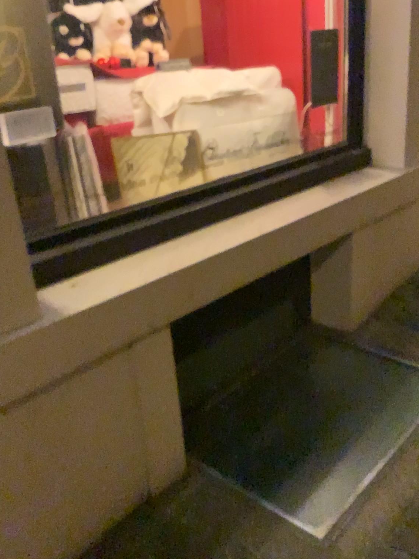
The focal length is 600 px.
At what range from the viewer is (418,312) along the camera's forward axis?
8.65 feet

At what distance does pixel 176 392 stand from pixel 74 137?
3.05ft

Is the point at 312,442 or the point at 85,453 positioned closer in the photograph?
the point at 85,453

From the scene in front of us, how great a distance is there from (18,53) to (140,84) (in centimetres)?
95

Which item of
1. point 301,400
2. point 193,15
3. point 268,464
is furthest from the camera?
point 193,15

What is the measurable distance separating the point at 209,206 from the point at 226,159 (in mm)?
453

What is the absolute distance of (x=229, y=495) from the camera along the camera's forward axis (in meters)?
1.80

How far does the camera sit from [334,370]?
234 cm

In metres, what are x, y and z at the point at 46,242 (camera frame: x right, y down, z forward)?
(-0.44, -0.10, 1.63)

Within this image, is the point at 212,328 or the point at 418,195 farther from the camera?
the point at 418,195

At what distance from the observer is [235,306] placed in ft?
7.38

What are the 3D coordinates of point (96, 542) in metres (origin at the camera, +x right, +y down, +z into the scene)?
(-0.32, 0.73, 1.66)

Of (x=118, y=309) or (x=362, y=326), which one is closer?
(x=118, y=309)

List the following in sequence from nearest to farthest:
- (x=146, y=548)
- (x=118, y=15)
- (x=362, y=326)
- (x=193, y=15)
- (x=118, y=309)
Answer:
(x=118, y=309) < (x=146, y=548) < (x=362, y=326) < (x=118, y=15) < (x=193, y=15)

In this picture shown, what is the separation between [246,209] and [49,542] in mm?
1220

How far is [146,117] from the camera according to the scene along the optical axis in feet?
8.36

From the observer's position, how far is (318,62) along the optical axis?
8.96 ft

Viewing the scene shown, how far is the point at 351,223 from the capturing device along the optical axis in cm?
232

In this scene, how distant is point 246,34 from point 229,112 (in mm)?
842

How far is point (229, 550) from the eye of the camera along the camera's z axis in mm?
1618

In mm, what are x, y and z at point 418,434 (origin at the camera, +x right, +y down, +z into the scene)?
(691, 512, 1962)

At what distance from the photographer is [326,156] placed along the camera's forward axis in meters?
2.51

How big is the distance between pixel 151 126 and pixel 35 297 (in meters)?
1.29
